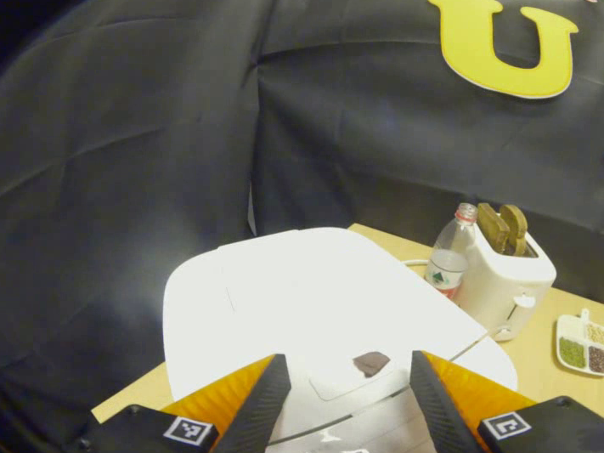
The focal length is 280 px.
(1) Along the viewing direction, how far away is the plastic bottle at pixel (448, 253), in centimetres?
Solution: 34.6
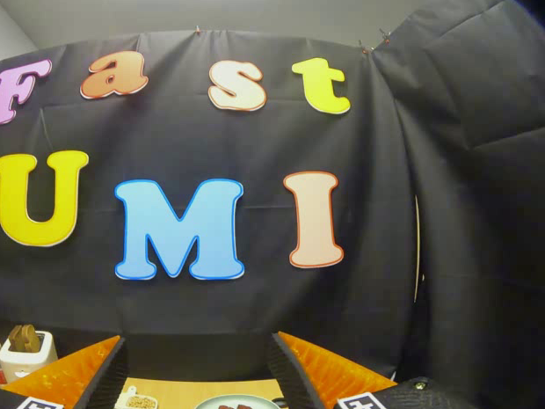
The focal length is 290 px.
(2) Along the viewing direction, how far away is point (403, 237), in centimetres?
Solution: 83.4
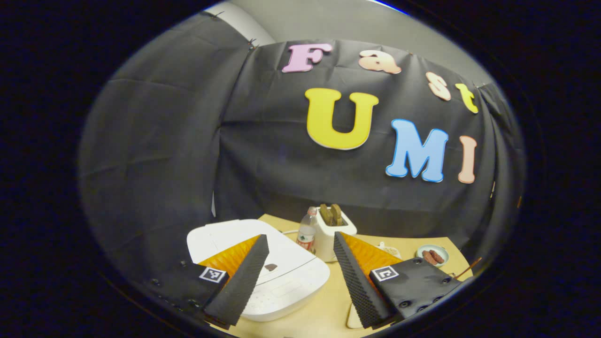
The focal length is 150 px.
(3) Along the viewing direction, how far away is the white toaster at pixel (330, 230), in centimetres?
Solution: 44.0
